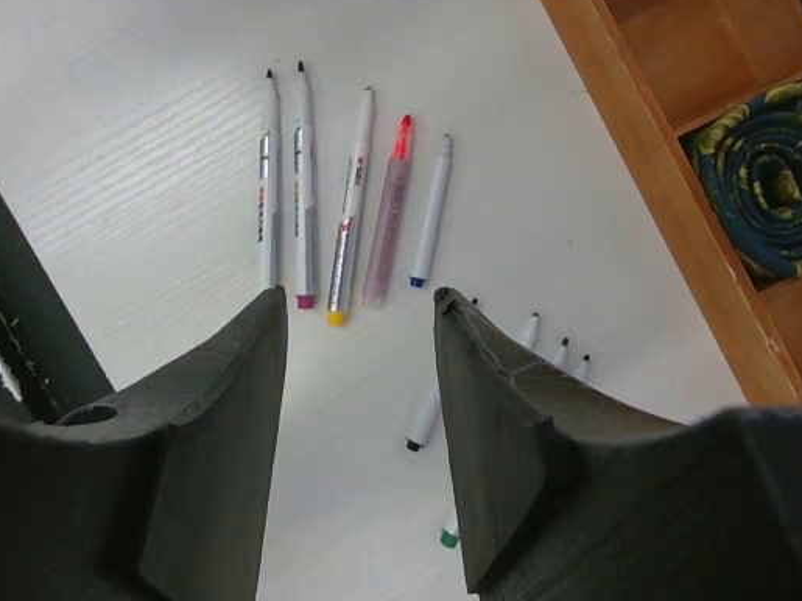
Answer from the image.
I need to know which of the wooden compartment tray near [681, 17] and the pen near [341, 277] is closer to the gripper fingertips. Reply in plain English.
If you compare the wooden compartment tray near [681, 17] and the pen near [341, 277], the one nearest the gripper jaws is the pen.

